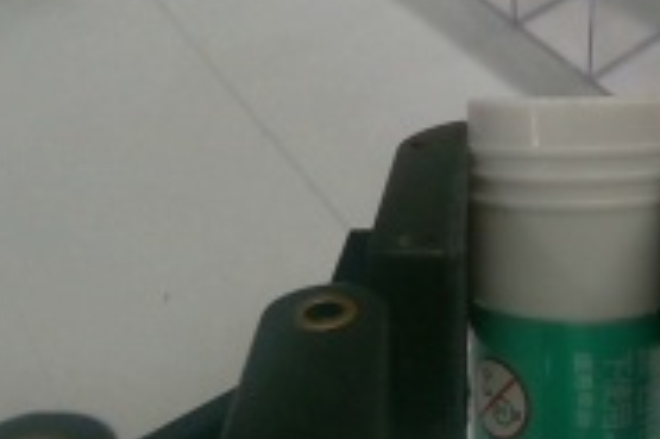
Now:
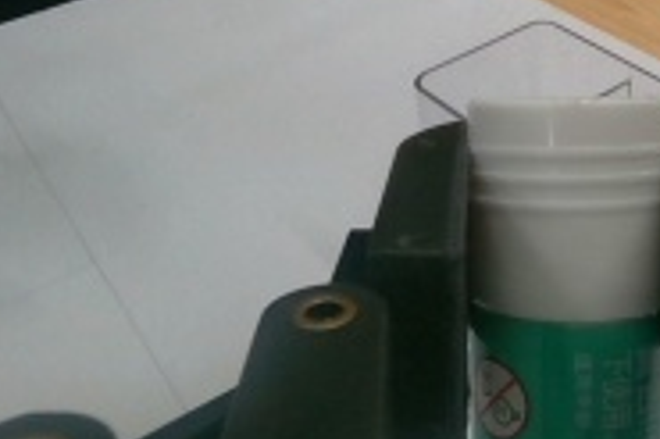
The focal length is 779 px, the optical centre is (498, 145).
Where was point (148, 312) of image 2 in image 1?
[181, 2]
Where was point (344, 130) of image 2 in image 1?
out of view
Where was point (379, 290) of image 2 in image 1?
on the gripper
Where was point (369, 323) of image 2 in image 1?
on the gripper
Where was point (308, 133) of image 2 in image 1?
out of view
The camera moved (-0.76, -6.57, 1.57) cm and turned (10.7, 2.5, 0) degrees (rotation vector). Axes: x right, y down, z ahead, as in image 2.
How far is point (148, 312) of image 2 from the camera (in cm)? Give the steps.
In image 1: (181, 2)
Lens distortion: small
Without the rotation = (181, 2) rotated by (-10.7, -2.5, 0) degrees = (146, 148)
Shift in y = 148 - 312 = -164 px
Pixels from centre = 148 - 145 = 3 px
Depth = (focal length · move down - pixels from centre · move ahead) / shift = (779 · (-6.57) - 3 · 1.57) / (-164) = (-5118.03 - 4.71) / (-164) = -5122.74 / (-164) = 31.2 cm
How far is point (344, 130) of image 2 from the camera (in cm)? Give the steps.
In image 1: out of view, so can't triangulate
Depth ≈ 40.1 cm
